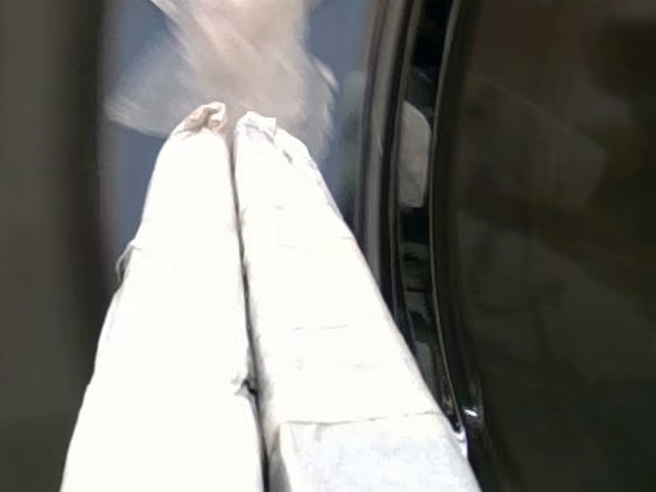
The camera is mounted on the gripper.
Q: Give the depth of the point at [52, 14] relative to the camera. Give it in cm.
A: The depth is 21.5 cm.
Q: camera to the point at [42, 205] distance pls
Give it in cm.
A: Its depth is about 22.4 cm.
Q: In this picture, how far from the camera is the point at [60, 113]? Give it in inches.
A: The depth is 8.7 in.
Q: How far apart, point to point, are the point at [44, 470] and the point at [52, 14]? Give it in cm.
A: roughly 12.6 cm
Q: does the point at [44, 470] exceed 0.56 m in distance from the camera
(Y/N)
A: N
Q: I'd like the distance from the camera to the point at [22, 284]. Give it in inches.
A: Looks like 8.8 in.
